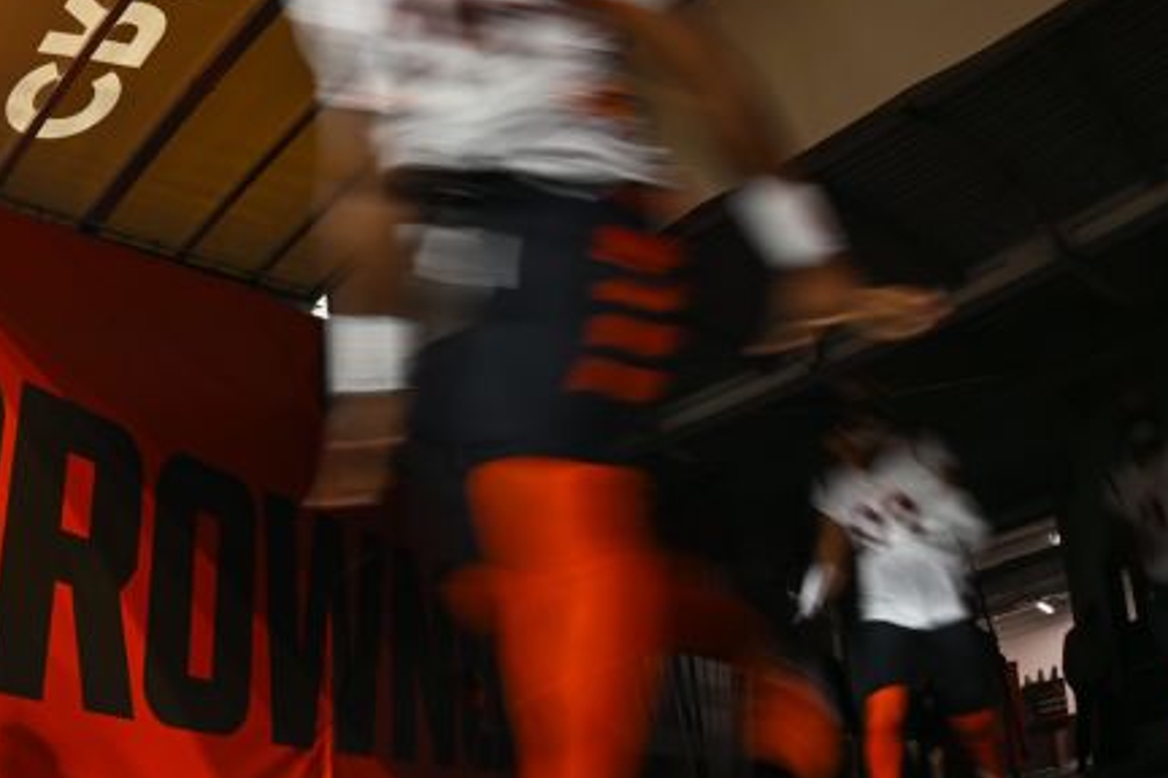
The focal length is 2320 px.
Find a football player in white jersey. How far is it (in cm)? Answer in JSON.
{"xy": [533, 298], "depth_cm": 328.7}
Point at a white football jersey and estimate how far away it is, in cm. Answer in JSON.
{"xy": [485, 12], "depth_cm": 335.6}
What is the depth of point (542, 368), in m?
3.30
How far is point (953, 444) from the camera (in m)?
3.35
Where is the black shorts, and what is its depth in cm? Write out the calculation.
Location: (533, 341)
Edges: (423, 555), (612, 195)
Size in the image = sqrt((612 - 423)^2 + (555 - 195)^2) = 407 px
Physical size ≈ 58.0 cm
Distance = focal length * physical size / size in the image = 2320 * 58.0 / 407 = 330.6 cm
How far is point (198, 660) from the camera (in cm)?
345.4
